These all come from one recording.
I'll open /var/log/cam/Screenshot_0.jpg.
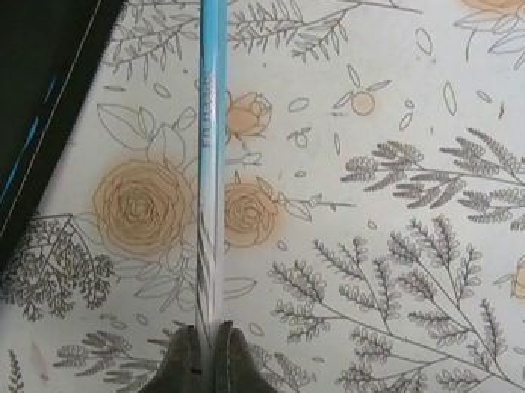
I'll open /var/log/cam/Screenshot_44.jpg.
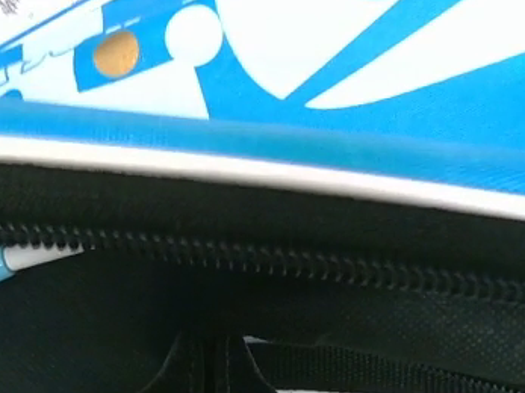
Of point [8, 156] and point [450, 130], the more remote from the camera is point [450, 130].
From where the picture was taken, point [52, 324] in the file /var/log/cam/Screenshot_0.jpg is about 23.9 centimeters away.
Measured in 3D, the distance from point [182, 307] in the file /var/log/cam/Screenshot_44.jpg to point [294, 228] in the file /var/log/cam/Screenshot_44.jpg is 7.5 centimeters.
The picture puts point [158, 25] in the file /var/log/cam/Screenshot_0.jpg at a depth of 24.0 centimeters.
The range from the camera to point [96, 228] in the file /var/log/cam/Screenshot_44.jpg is 8.2 centimeters.
